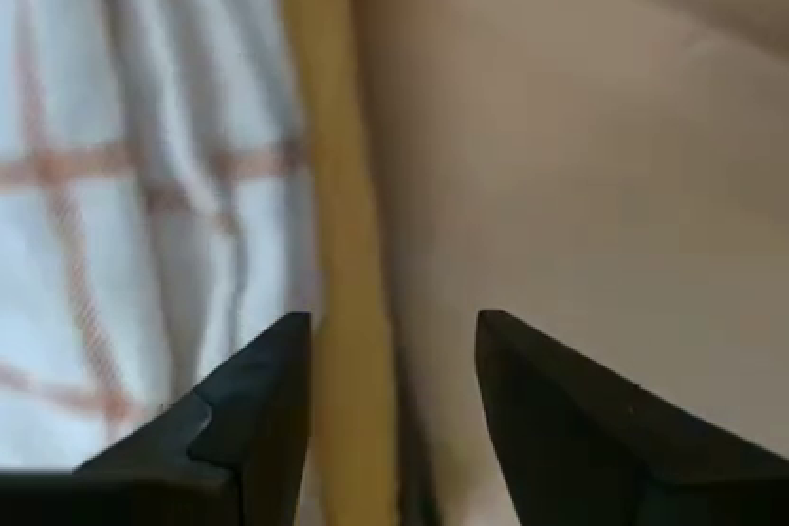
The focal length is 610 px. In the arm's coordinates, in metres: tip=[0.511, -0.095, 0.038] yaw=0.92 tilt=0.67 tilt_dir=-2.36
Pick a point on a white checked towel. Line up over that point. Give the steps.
White checked towel: at (0, 194)
Spot straight below the gripper: (486, 282)
Offset right in the picture ≈ -0.103 m
Offset up in the picture ≈ 0.016 m
Picture right, in the arm's axes = (cos(yaw), sin(yaw)) = (cos(0.92), sin(0.92)) = (0.606, 0.796)
Picture up, in the arm's axes = (-sin(yaw), cos(yaw)) = (-0.796, 0.606)
Move = offset right × picture right + offset up × picture up = -0.103 × (0.606, 0.796) + 0.016 × (-0.796, 0.606) = (-0.075, -0.072) m
New position = tip + move = (0.511, -0.095) + (-0.075, -0.072) = (0.436, -0.167) m
Length of the move = √((-0.075)² + (-0.072)²) = 0.104 m
Lined up to begin with (within 0.02 m)? 0.104 ≥ 0.02, so no
